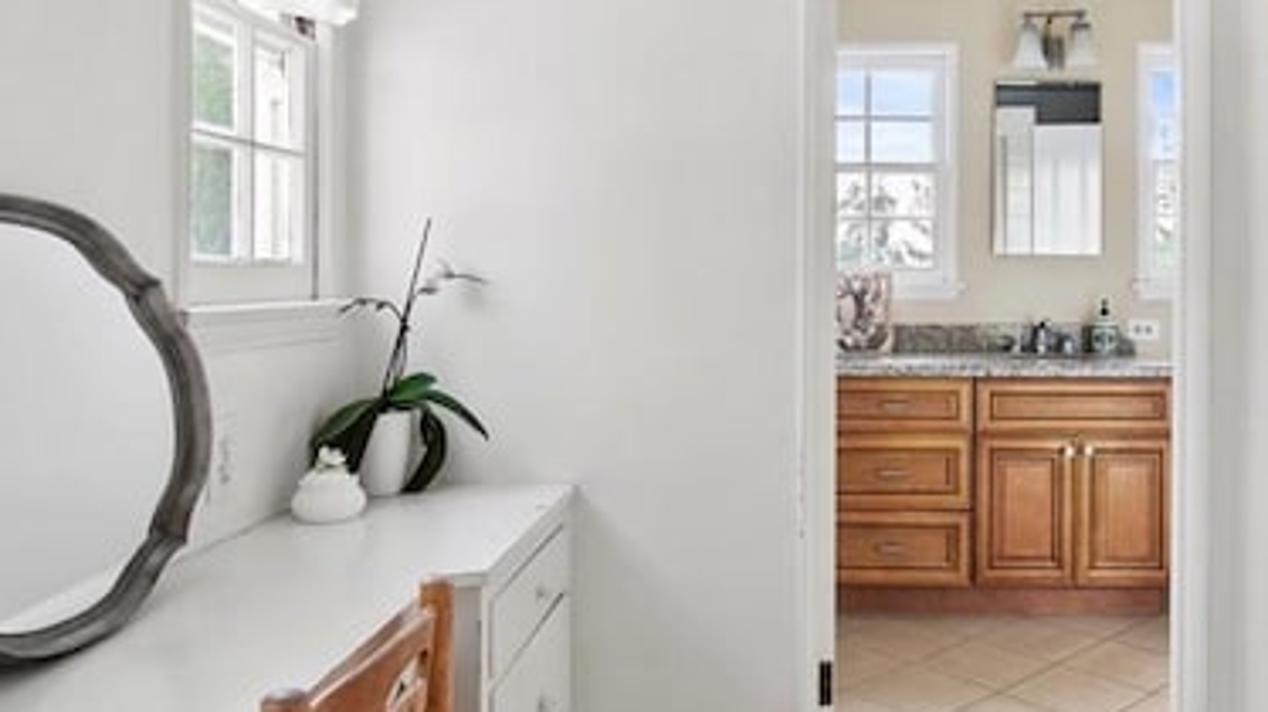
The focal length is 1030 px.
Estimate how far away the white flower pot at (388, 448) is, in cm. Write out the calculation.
Endpoints: (403, 410), (377, 498)
Actual size ≈ 17.8 cm
Apparent size = sqrt((403 - 377)^2 + (498 - 410)^2) = 92 px
Depth = focal length * actual size / apparent size = 1030 * 17.8 / 92 = 199.3 cm
